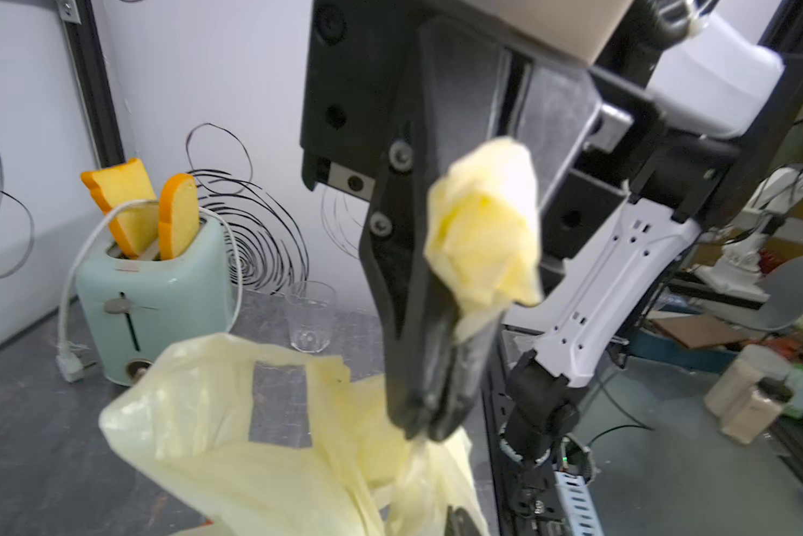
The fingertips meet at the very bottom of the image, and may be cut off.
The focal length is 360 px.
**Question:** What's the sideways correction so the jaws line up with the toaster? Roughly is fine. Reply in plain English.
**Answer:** Measured sideways from the fingers, the position of the toaster is 30 cm left.

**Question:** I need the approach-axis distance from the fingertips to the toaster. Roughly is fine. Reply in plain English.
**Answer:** Counting only the direction the gripper points, the toaster is ahead of the jaw tips by 33 cm.

